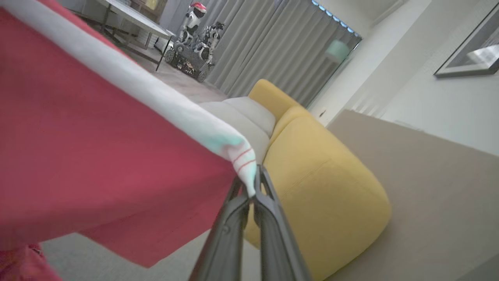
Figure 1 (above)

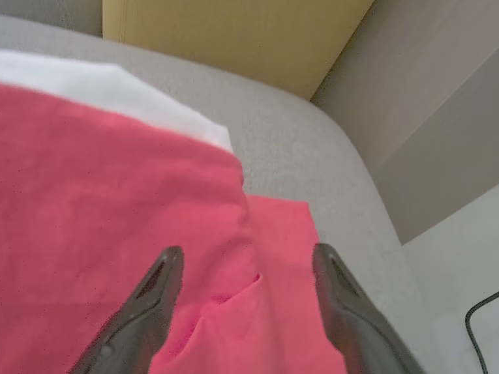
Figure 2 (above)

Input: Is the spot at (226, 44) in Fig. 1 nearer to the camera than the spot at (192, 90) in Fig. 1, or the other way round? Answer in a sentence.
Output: The closer one is the spot at (192, 90) in Fig. 1.
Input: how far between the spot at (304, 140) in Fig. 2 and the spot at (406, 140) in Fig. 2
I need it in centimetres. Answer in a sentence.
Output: My estimate is 13 centimeters.
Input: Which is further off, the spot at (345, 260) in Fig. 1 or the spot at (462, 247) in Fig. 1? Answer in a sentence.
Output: The spot at (345, 260) in Fig. 1 lies farther out.
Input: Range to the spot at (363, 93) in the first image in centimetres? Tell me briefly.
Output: Roughly 161 centimeters.
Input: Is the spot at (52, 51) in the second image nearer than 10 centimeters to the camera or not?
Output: no
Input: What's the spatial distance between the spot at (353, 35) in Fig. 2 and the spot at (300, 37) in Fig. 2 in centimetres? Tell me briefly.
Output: Approximately 8 centimeters.
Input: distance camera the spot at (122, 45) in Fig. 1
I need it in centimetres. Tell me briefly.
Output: Depth: 213 centimeters.
